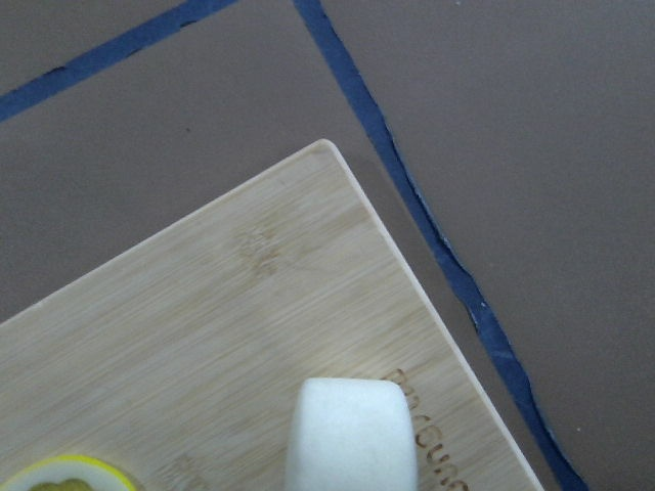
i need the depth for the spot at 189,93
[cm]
19.0 centimetres.
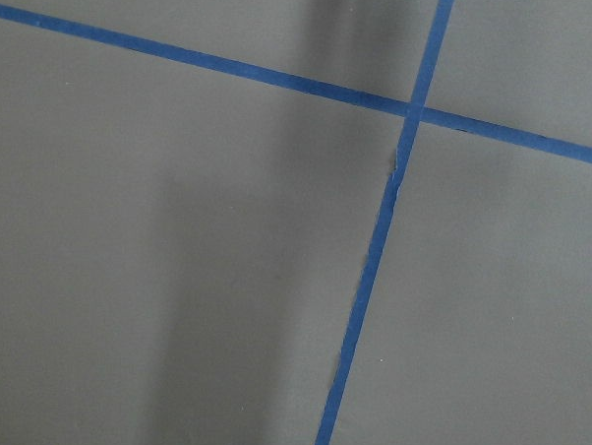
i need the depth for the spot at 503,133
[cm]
31.1 centimetres.
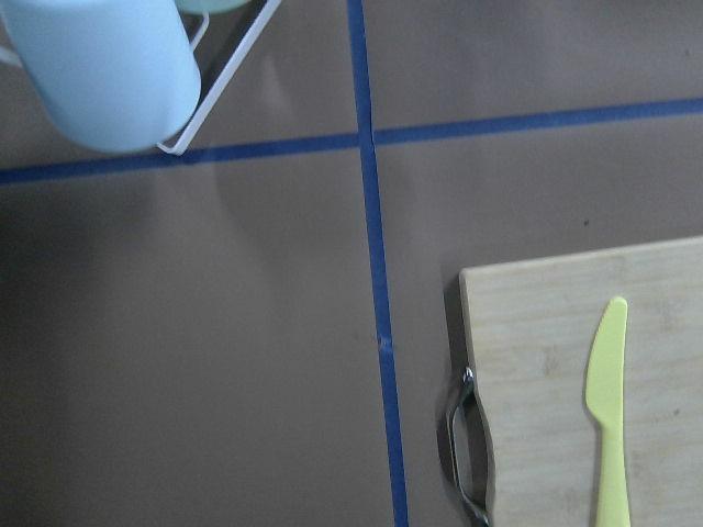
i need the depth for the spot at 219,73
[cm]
32.5 centimetres.
